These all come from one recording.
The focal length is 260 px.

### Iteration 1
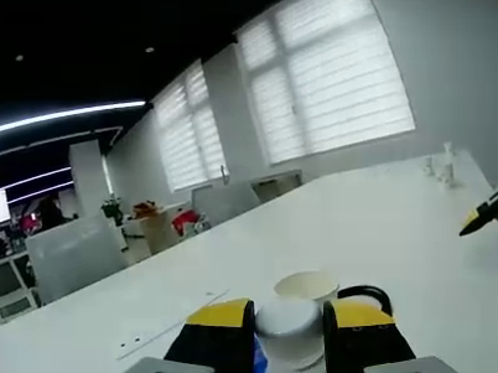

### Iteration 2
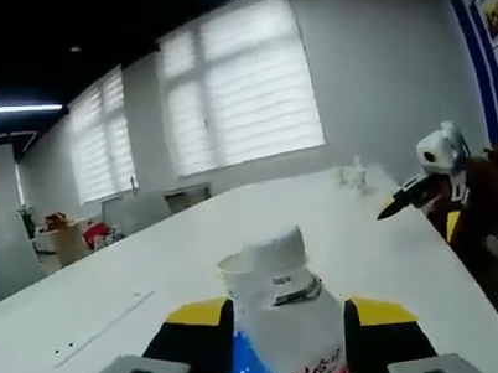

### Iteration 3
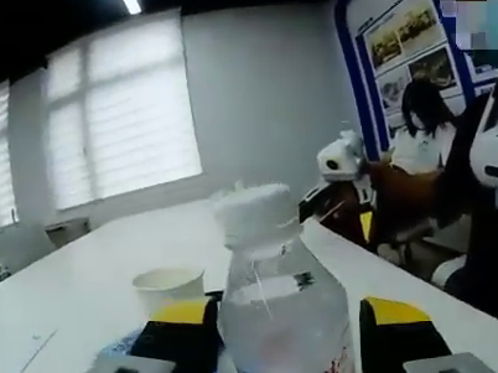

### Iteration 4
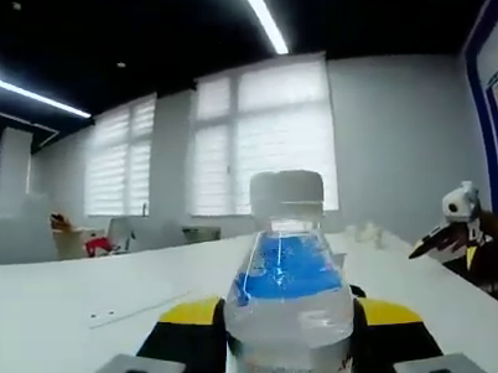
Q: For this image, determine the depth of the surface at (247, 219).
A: 2.82 m
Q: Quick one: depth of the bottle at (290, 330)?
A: 0.08 m
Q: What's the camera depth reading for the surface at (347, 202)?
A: 2.41 m
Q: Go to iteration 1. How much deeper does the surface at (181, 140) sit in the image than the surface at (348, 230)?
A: 3.44 m
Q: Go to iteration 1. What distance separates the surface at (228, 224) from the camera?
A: 1.23 m
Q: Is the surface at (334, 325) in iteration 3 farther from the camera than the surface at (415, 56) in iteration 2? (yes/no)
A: no
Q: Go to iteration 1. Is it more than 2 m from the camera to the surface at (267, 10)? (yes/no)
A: yes
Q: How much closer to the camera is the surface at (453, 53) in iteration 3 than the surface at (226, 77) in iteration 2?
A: 1.58 m
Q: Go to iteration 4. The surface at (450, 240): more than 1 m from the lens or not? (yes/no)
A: no
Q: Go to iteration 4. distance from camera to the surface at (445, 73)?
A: 2.03 m
